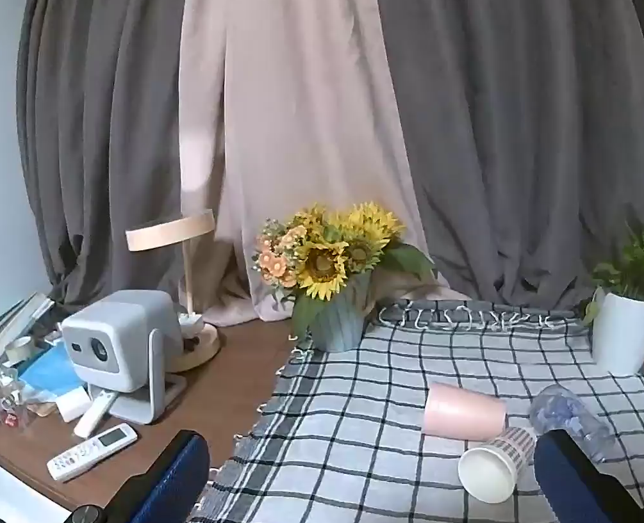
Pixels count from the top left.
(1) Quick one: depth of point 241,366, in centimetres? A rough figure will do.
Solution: 72 centimetres
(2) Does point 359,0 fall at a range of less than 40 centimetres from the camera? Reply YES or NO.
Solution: NO
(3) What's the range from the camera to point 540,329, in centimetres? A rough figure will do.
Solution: 73 centimetres
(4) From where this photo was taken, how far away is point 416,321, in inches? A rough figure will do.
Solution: 32 inches
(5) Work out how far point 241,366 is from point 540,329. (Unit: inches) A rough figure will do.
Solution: 24 inches
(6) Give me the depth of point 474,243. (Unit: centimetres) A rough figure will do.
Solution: 75 centimetres
